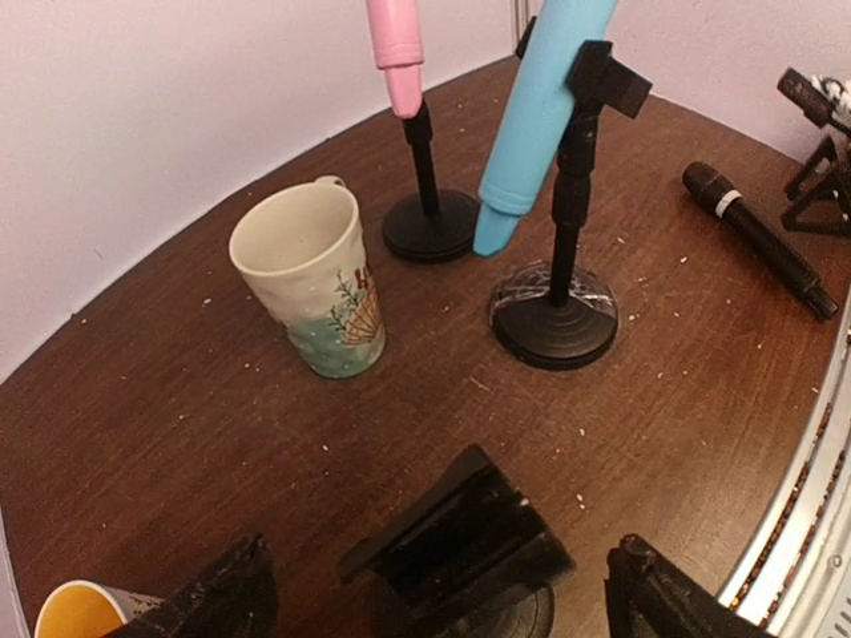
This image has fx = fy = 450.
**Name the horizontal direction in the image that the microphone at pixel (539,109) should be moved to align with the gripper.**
left

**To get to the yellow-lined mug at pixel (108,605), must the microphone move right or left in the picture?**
left

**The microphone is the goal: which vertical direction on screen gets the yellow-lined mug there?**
up

